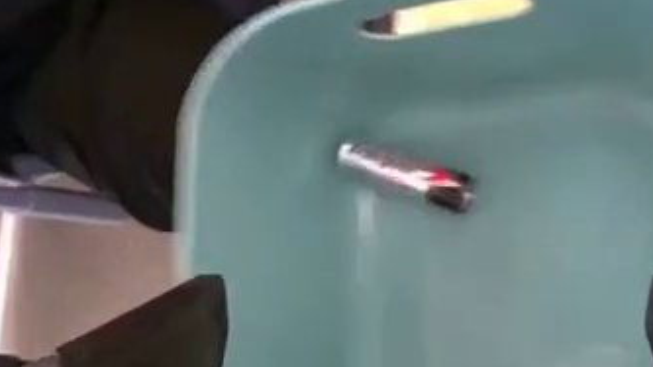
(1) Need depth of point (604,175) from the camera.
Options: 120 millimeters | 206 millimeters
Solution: 206 millimeters
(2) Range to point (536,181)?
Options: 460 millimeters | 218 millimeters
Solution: 218 millimeters
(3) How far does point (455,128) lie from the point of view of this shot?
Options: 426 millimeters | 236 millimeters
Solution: 236 millimeters
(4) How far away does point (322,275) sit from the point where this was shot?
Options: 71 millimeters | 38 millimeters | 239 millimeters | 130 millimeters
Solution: 239 millimeters
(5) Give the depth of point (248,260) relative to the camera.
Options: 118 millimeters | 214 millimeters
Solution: 214 millimeters
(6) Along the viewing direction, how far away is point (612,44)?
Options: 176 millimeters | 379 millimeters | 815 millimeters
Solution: 176 millimeters
